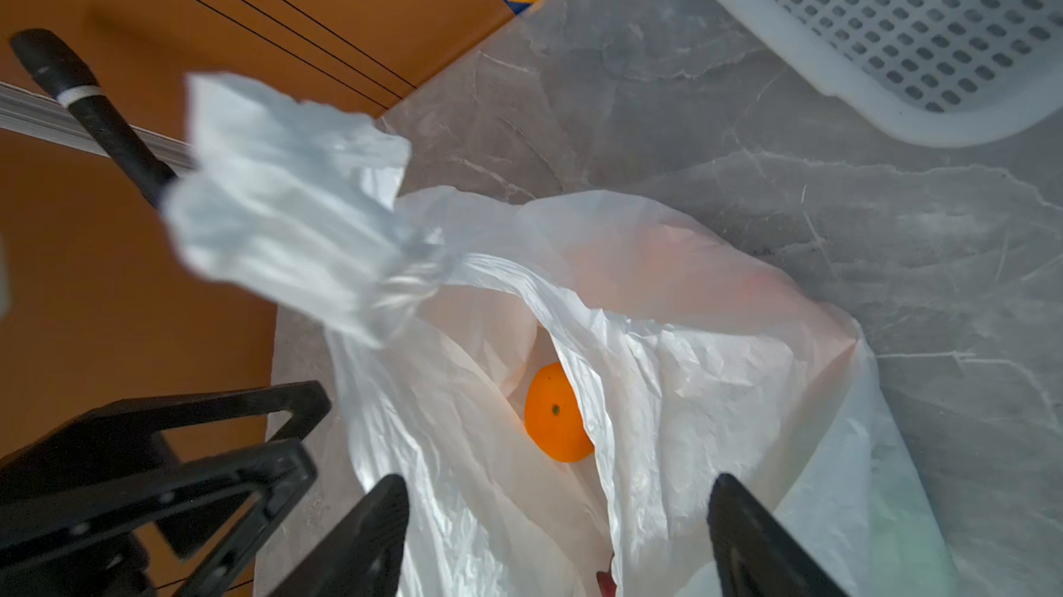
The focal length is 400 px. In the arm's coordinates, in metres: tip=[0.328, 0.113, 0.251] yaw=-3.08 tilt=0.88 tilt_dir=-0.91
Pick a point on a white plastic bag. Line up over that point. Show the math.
White plastic bag: at (722, 374)
Going straight down, the gripper lands at: (687, 428)
Gap right in the picture: about 0.015 m
Gap up in the picture: about 0.023 m
Picture right, in the arm's axes = (cos(yaw), sin(yaw)) = (cos(-3.08), sin(-3.08)) = (-0.998, -0.062)
Picture up, in the arm's axes = (-sin(yaw), cos(yaw)) = (0.062, -0.998)
Move = gap right * picture right + gap up * picture up = 0.015 * (-0.998, -0.062) + 0.023 * (0.062, -0.998) = (-0.014, -0.024) m
New position = tip + move = (0.328, 0.113) + (-0.014, -0.024) = (0.314, 0.089) m
Length of the move = sqrt((-0.014)^2 + (-0.024)^2) = 0.028 m
Lined up before moving (within 0.02 m)? 0.028 >= 0.02, so no
